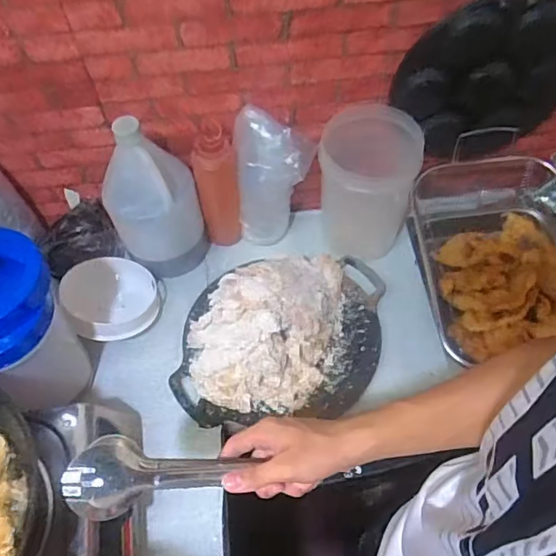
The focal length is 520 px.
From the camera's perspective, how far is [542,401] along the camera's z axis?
305 millimetres

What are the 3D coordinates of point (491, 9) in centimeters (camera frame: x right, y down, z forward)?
(27.5, -34.0, 70.9)

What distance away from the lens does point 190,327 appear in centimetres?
90.7

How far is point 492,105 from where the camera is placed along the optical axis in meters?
0.857

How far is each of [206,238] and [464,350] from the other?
491mm

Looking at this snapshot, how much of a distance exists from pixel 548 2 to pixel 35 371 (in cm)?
84.2

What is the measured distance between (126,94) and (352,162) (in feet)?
1.242

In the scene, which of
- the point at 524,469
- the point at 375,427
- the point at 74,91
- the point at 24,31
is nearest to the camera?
the point at 524,469

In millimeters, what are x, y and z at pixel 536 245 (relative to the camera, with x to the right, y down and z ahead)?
(432, -50, 878)

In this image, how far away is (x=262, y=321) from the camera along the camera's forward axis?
82.7 cm

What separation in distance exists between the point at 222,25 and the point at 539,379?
64.5 cm

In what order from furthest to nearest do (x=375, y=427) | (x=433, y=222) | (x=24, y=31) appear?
(x=433, y=222), (x=24, y=31), (x=375, y=427)

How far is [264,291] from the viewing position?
84.4cm

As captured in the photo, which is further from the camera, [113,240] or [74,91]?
[113,240]

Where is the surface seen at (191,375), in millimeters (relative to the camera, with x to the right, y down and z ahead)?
(-142, 164, 853)

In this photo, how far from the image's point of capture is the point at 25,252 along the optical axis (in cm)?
70.7

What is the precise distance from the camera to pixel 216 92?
851 millimetres

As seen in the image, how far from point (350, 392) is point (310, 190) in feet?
1.330

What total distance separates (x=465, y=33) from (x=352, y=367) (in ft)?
1.671

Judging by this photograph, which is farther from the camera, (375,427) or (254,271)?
(254,271)

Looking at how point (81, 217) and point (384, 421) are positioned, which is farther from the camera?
point (81, 217)

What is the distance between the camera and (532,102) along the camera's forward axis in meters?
0.870

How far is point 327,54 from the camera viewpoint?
2.636 feet
